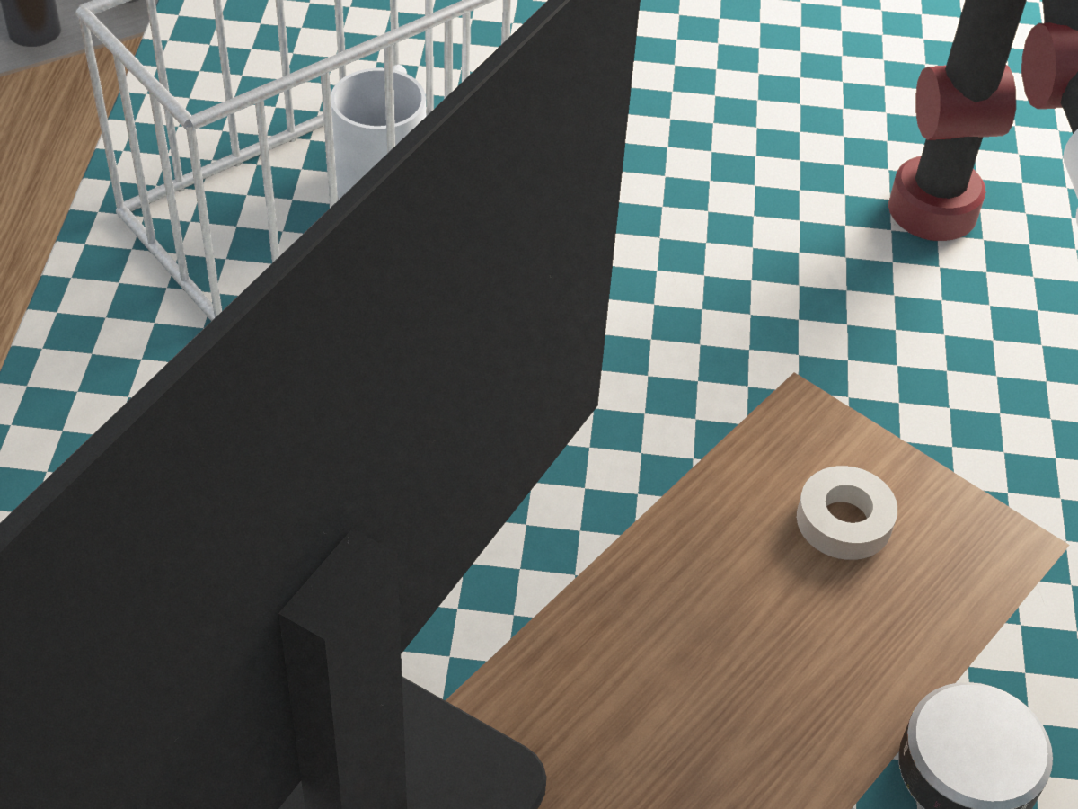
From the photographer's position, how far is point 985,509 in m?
1.15

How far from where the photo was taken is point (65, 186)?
2.54m

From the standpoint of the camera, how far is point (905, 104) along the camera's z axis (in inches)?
56.13

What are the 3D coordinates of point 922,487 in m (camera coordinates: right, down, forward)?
(0.263, 0.057, 1.155)

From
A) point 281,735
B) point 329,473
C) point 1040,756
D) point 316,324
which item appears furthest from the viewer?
point 1040,756

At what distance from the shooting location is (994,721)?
1.00 meters

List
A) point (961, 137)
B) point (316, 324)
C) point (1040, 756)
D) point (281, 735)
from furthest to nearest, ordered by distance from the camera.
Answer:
1. point (961, 137)
2. point (1040, 756)
3. point (281, 735)
4. point (316, 324)

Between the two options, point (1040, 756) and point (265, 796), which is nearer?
point (265, 796)

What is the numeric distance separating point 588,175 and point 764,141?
57.7 cm

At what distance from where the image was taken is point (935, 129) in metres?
1.24

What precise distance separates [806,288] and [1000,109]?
7.55 inches

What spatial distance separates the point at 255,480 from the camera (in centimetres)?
66.4

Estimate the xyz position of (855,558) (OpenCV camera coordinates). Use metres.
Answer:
(0.210, 0.102, 1.112)

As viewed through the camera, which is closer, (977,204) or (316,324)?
(316,324)

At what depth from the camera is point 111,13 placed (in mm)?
2811

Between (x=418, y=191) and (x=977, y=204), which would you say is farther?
(x=977, y=204)

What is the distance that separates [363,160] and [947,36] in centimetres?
56.2

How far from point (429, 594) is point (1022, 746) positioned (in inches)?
14.40

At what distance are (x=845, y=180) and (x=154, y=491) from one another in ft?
2.88

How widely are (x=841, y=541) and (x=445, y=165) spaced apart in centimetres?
50.7

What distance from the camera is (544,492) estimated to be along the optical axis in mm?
1139

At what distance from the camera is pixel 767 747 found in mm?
1019

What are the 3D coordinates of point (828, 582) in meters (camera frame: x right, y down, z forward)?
(0.190, 0.116, 1.100)
